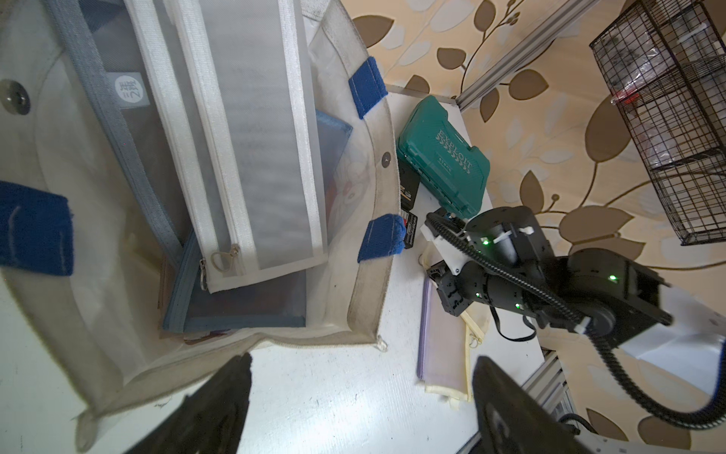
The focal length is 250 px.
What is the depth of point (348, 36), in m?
0.24
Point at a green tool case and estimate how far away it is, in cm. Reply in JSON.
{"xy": [450, 164], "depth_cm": 56.0}
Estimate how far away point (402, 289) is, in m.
0.47
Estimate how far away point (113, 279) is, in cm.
15.5
